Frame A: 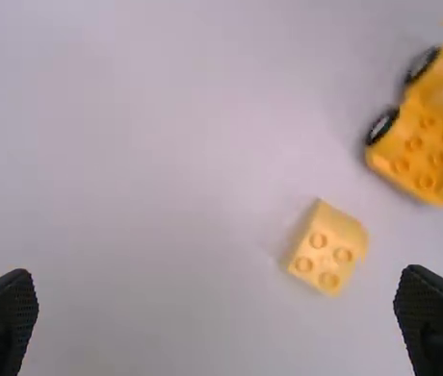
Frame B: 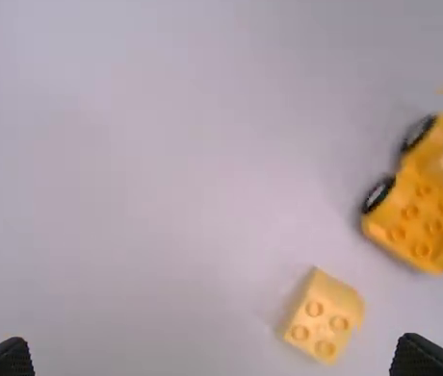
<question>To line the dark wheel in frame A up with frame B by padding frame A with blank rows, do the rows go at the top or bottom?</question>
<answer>top</answer>
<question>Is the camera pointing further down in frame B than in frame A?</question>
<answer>no</answer>
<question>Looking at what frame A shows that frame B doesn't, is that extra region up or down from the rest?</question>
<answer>down</answer>
